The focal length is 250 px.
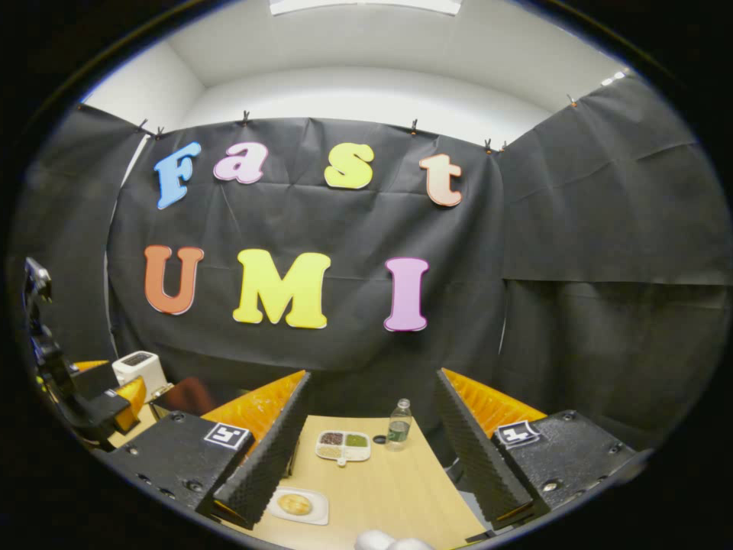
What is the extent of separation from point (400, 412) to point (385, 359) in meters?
0.331

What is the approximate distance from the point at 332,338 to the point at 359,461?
1.651ft

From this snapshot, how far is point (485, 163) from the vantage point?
3.418 ft

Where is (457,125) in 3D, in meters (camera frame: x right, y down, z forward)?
(0.512, -0.968, 1.082)

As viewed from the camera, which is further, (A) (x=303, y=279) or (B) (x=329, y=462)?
(A) (x=303, y=279)

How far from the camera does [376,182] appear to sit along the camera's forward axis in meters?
0.973

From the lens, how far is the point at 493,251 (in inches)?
38.95

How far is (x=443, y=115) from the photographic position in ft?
3.534

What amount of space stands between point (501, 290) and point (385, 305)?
0.530 meters

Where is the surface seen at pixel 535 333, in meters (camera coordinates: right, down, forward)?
(0.626, 0.242, 0.730)

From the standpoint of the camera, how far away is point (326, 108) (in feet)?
3.177

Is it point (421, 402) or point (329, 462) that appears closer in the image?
point (329, 462)

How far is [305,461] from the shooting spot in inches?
18.75

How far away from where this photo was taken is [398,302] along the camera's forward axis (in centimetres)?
90.7

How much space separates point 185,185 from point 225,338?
77.8 cm

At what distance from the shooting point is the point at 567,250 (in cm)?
61.7

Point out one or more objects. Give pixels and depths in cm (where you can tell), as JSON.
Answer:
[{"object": "white plate", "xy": [318, 513]}, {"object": "white divided dish", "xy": [343, 446], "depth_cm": 55.6}, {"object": "small water bottle", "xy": [399, 422]}]
